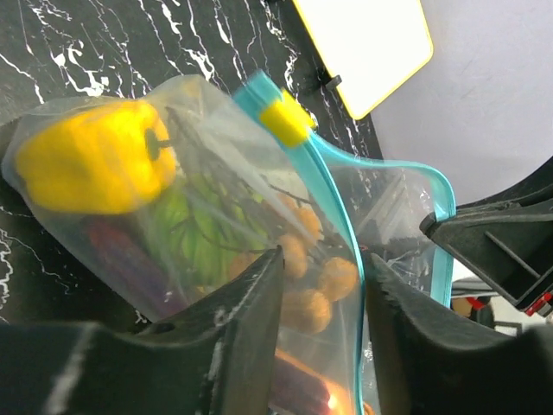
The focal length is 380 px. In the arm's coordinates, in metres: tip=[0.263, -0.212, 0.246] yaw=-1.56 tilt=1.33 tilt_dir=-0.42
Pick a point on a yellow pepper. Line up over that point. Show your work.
Yellow pepper: pixel (95, 164)
Where the gripper would land: (48, 270)
Offset right in the picture: about -0.024 m (measured in the arm's xy plane; from this camera angle, the point appears right of the landing spot)
Offset up in the picture: about 0.056 m
Picture right, in the arm's axes = (cos(yaw), sin(yaw)) = (cos(-1.56), sin(-1.56)) = (0.011, -1.000)
Picture up, in the arm's axes = (-sin(yaw), cos(yaw)) = (1.000, 0.011)
Move = offset right * picture right + offset up * picture up = -0.024 * (0.011, -1.000) + 0.056 * (1.000, 0.011) = (0.056, 0.025) m
Target = tip + move = (0.263, -0.212) + (0.056, 0.025) = (0.319, -0.187) m
Length of the move = sqrt(0.056^2 + 0.025^2) = 0.061 m
Lined up to begin with (within 0.02 m)? 0.061 >= 0.02, so no
